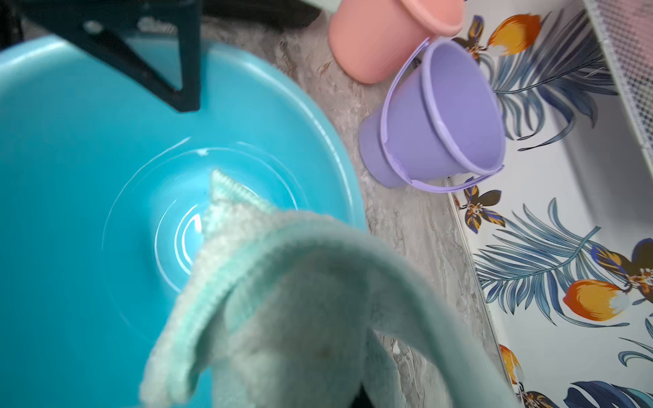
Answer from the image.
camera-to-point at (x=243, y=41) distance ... 39 cm
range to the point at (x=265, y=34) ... 42 cm
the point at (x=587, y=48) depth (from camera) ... 40 cm
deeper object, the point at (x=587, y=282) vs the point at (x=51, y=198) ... The point at (x=587, y=282)
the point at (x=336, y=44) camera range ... 47 cm
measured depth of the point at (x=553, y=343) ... 51 cm
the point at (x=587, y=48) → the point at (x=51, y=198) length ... 74 cm
